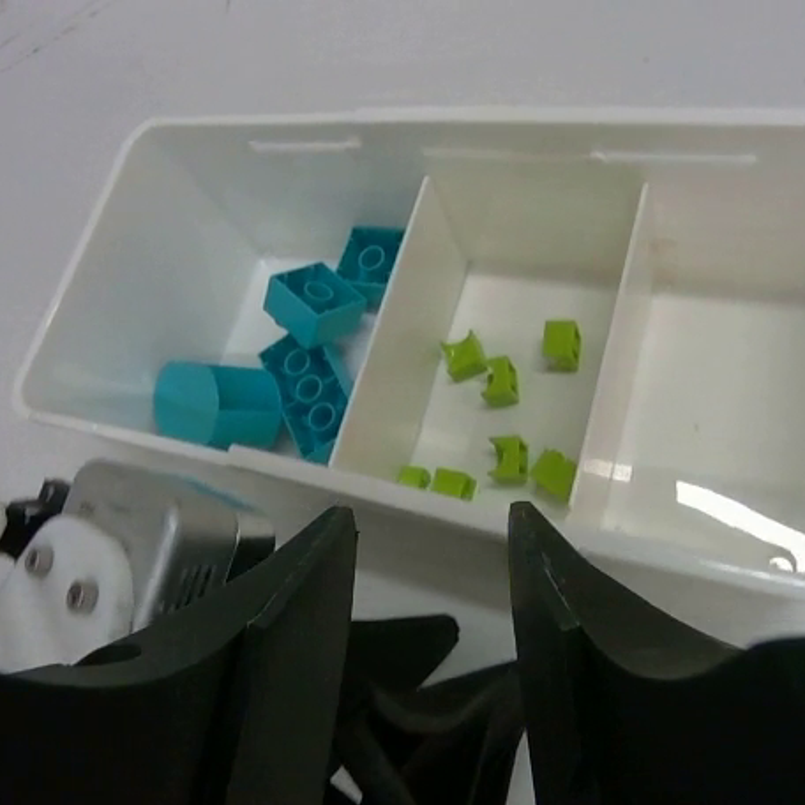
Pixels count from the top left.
Is the white tray at 752,265 offset to the right relative to the end effector? Answer yes or no.
Answer:
Yes
Which lateral side of the fingertips, as seen in the photo, is the stray green brick at 560,336 on?
Answer:
right
If the gripper travels 300 millimeters the way it's pointing, do its fingertips pass the point level with the stray green brick at 560,336? Answer yes or no.
Answer:
Yes
